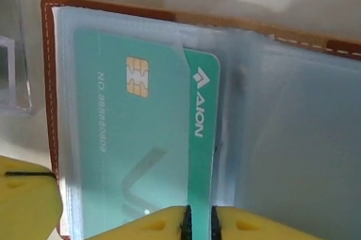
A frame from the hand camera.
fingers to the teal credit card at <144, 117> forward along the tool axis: 2 cm
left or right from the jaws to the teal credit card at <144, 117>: left
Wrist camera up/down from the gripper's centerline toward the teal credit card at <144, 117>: up
